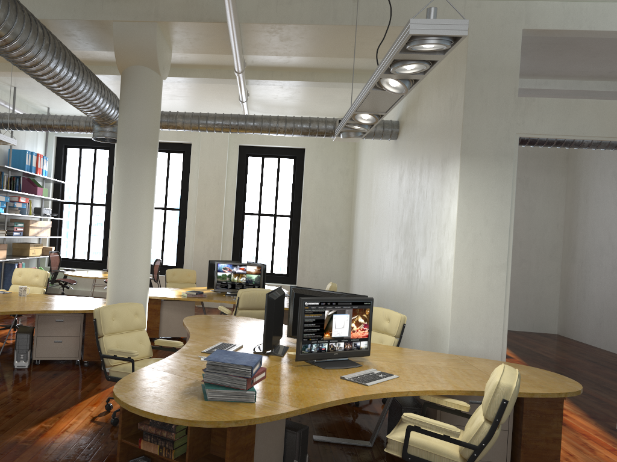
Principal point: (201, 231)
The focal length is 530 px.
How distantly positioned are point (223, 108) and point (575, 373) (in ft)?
25.6

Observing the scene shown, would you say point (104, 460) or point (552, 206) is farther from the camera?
point (552, 206)

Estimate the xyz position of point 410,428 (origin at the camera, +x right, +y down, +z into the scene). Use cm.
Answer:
(132, 125, 338)

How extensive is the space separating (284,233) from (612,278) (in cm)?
1139

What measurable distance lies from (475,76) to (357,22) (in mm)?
1383

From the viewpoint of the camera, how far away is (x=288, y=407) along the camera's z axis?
3203mm

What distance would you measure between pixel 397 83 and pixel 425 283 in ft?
12.1

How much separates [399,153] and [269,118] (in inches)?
83.2

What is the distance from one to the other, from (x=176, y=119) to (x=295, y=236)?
17.2 ft

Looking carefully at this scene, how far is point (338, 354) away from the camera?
4.42 metres

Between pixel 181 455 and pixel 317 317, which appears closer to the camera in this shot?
pixel 181 455

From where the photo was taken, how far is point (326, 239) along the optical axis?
12651mm

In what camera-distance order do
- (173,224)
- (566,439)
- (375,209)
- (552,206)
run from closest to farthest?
(566,439) → (375,209) → (552,206) → (173,224)

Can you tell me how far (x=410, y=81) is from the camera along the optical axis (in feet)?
12.1

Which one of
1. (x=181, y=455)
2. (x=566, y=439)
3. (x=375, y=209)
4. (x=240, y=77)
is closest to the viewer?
(x=181, y=455)

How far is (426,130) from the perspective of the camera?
700 centimetres

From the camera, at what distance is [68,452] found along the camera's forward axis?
4.10 metres

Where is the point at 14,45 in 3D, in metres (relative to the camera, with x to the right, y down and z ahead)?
(-1.73, -1.72, 4.95)

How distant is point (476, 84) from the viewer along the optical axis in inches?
225

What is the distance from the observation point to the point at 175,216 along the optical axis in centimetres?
1986

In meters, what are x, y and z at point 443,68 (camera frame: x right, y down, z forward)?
(2.93, -1.98, 6.50)

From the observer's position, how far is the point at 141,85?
642 cm

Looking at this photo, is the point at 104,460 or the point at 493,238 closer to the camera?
the point at 104,460
